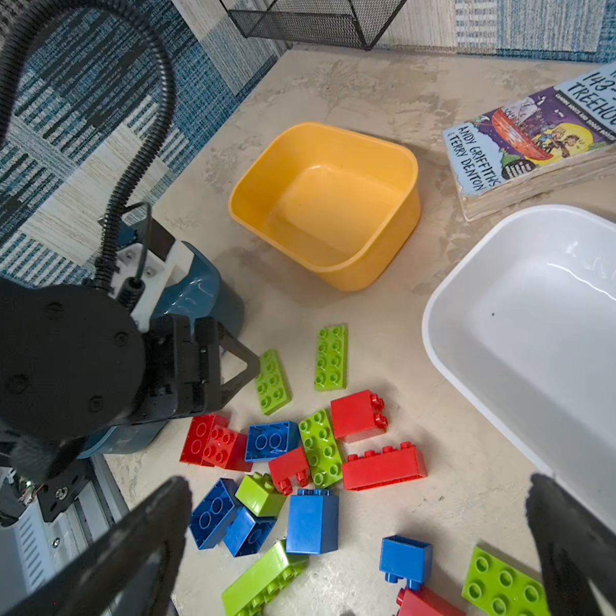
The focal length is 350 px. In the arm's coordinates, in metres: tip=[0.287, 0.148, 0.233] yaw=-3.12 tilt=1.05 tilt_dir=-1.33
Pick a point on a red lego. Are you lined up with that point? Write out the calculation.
Red lego: pixel (370, 471)
Going straight down, the gripper lands at: (460, 524)
Gap right in the image ~ -0.065 m
Gap up in the image ~ 0.034 m
Image right, in the arm's axes = (cos(yaw), sin(yaw)) = (cos(-3.12), sin(-3.12)) = (-1.000, -0.022)
Image up, in the arm's axes = (-sin(yaw), cos(yaw)) = (0.022, -1.000)
Move = gap right * image right + gap up * image up = -0.065 * (-1.000, -0.022) + 0.034 * (0.022, -1.000) = (0.066, -0.033) m
New position = tip + move = (0.287, 0.148) + (0.066, -0.033) = (0.353, 0.115) m
Distance to move = sqrt(0.066**2 + (-0.033)**2) = 0.074 m
Lined up (within 0.02 m)? 0.074 >= 0.02, so no
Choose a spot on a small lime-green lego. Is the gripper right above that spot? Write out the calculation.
Small lime-green lego: pixel (277, 568)
Going straight down, the gripper lands at: (460, 524)
Gap right in the image ~ -0.146 m
Gap up in the image ~ -0.030 m
Image right, in the arm's axes = (cos(yaw), sin(yaw)) = (cos(-3.12), sin(-3.12)) = (-1.000, -0.022)
Image up, in the arm's axes = (-sin(yaw), cos(yaw)) = (0.022, -1.000)
Move = gap right * image right + gap up * image up = -0.146 * (-1.000, -0.022) + (-0.030) * (0.022, -1.000) = (0.145, 0.033) m
New position = tip + move = (0.287, 0.148) + (0.145, 0.033) = (0.432, 0.181) m
Distance to move = sqrt(0.145**2 + 0.033**2) = 0.149 m
Lined up (within 0.02 m)? 0.149 >= 0.02, so no
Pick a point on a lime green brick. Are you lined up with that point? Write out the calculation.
Lime green brick: pixel (322, 452)
Going straight down, the gripper lands at: (460, 524)
Gap right in the image ~ -0.121 m
Gap up in the image ~ 0.055 m
Image right, in the arm's axes = (cos(yaw), sin(yaw)) = (cos(-3.12), sin(-3.12)) = (-1.000, -0.022)
Image up, in the arm's axes = (-sin(yaw), cos(yaw)) = (0.022, -1.000)
Move = gap right * image right + gap up * image up = -0.121 * (-1.000, -0.022) + 0.055 * (0.022, -1.000) = (0.122, -0.052) m
New position = tip + move = (0.287, 0.148) + (0.122, -0.052) = (0.409, 0.096) m
Distance to move = sqrt(0.122**2 + (-0.052)**2) = 0.133 m
Lined up (within 0.02 m)? 0.133 >= 0.02, so no
